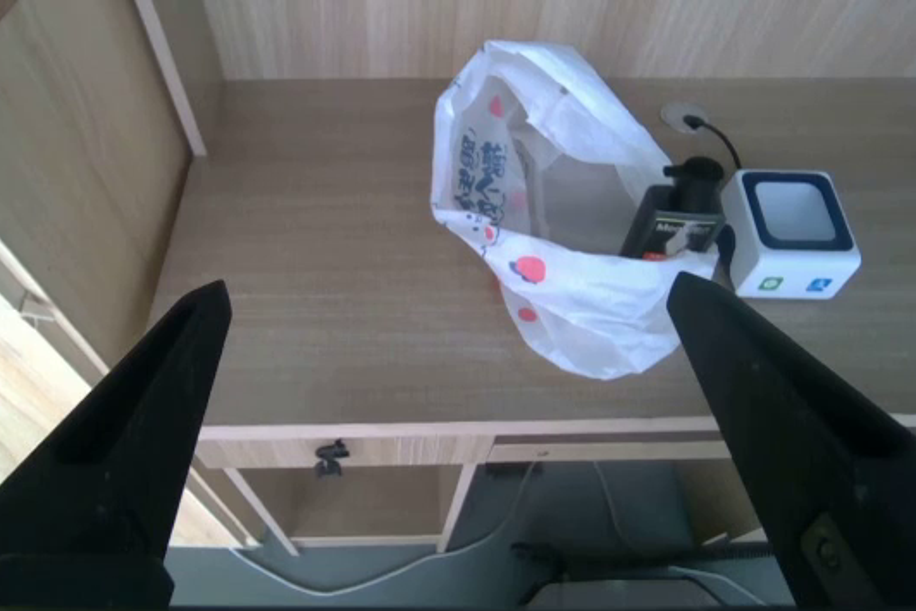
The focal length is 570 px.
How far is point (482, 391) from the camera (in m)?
0.492
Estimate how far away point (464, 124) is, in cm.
52.2
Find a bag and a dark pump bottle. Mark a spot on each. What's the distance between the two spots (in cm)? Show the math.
Bag: pixel (550, 162), depth ≈ 63.8 cm
Dark pump bottle: pixel (682, 205), depth ≈ 47.3 cm
Offset across the image ≈ 10.4 cm
Depth offset = 63.8 - 47.3 = 16.5 cm
Total distance = √(offset across the image² + depth offset²) = √(10.4² + 16.5²) = 19.5 cm
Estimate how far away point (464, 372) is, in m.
0.503
